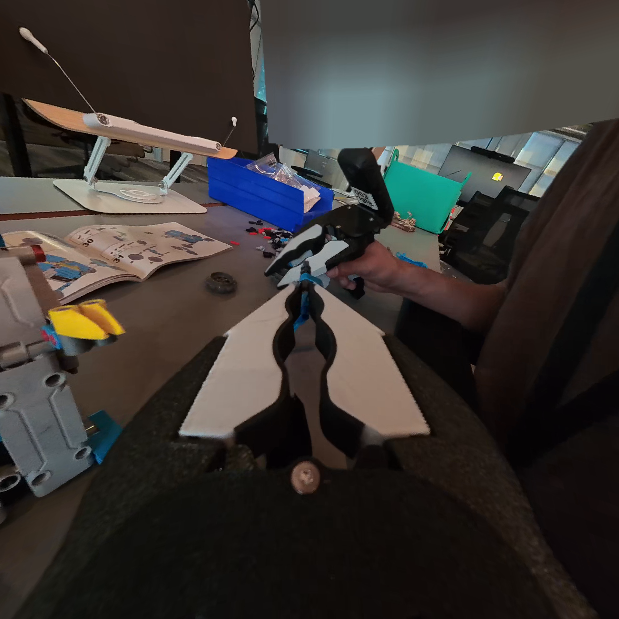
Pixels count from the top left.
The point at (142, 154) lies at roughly 89.7in from the camera.
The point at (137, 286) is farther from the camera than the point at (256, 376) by 8.6in.
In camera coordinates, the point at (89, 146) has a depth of 81.7in.
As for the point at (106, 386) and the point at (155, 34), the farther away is the point at (155, 34).
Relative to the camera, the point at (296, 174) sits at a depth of 28.6in.
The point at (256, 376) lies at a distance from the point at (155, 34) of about 23.2in.
